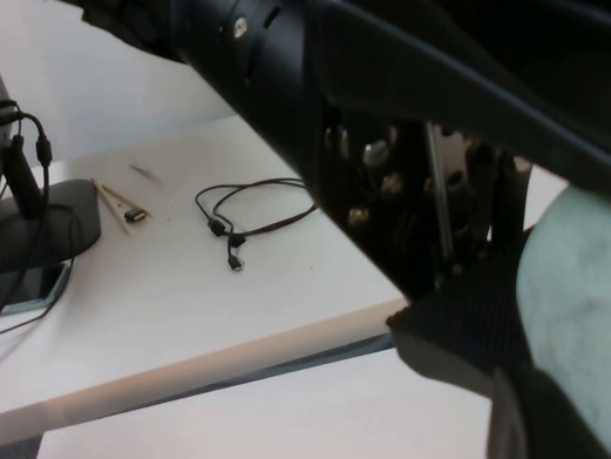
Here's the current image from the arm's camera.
camera distance: point (121, 335) less than point (520, 214)? Answer yes or no.
No.
Could you estimate how far point (189, 146) is from the camera in mm?
1022 mm.
By what amount is point (277, 233) deeper than point (389, 261) in mm?
579 mm.
How much distance separates the camera from point (583, 385) in mm?
102 mm.
What's the depth of point (537, 419) in this frame in mm?
97 mm.
Distance, point (277, 233) to point (537, 419) in mm?
670 mm.
